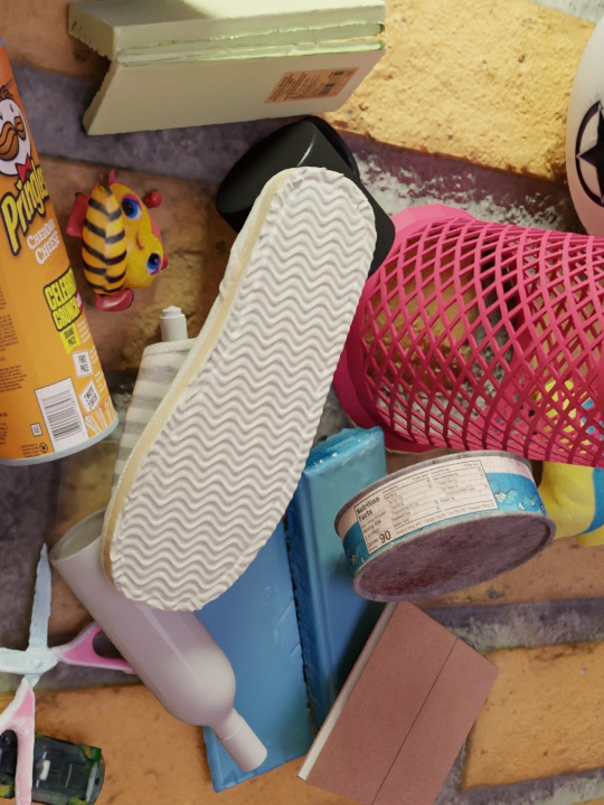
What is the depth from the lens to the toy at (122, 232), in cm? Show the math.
Edges: (114, 170), (114, 311)
True size across the view ≈ 8.1 cm
Apparent size = 311 - 170 = 141 px
Focal length ≈ 1030 px
Distance from the camera = focal length × true size / apparent size = 1030 × 8.1 / 141 = 59.2 cm
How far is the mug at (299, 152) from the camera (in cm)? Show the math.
Edges: (220, 183), (394, 239)
True size across the view ≈ 11.7 cm
Apparent size = √((394 - 220)² + (239 - 183)²) = 183 px
Distance from the camera = focal length × true size / apparent size = 1030 × 11.7 / 183 = 65.9 cm
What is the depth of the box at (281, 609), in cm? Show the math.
Edges: (383, 436), (209, 771)
True size across the view ≈ 26.3 cm
Apparent size = √((383 - 209)² + (771 - 436)²) = 377 px
Distance from the camera = focal length × true size / apparent size = 1030 × 26.3 / 377 = 71.9 cm
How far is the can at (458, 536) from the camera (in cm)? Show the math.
Edges: (345, 555), (538, 491)
True size across the view ≈ 12.9 cm
Apparent size = √((538 - 345)² + (555 - 491)²) = 203 px
Distance from the camera = focal length × true size / apparent size = 1030 × 12.9 / 203 = 65.5 cm
